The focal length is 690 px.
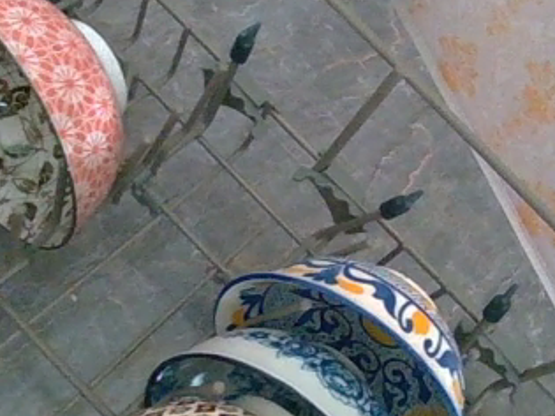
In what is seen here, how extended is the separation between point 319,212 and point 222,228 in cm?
6.5

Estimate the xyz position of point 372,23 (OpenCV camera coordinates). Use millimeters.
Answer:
(72, -139, 519)

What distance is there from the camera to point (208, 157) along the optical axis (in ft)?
1.378

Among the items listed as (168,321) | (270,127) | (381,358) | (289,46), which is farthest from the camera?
(289,46)

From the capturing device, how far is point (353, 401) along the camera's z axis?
0.813 ft

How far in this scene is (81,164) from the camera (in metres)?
0.253

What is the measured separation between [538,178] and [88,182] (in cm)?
38.3

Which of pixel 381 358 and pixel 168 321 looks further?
pixel 168 321

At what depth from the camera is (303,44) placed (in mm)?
487

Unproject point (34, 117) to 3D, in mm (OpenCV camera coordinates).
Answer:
(-115, -43, 330)

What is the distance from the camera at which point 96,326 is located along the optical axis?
1.160ft

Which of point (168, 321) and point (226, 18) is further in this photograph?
point (226, 18)

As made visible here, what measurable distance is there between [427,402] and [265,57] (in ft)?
0.928

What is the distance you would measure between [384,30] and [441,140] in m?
0.098

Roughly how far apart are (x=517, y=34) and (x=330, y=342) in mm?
344

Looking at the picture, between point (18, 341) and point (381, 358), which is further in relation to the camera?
point (18, 341)

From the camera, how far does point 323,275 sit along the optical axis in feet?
0.858

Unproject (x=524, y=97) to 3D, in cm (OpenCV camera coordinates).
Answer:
(19.0, -8.5, 52.3)

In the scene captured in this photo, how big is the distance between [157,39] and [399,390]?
0.283 metres

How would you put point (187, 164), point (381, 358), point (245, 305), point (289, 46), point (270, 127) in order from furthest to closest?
point (289, 46) → point (270, 127) → point (187, 164) → point (245, 305) → point (381, 358)

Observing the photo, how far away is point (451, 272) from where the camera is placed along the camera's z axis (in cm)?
44.4

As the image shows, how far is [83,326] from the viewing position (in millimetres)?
352

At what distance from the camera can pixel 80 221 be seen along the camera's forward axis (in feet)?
0.895
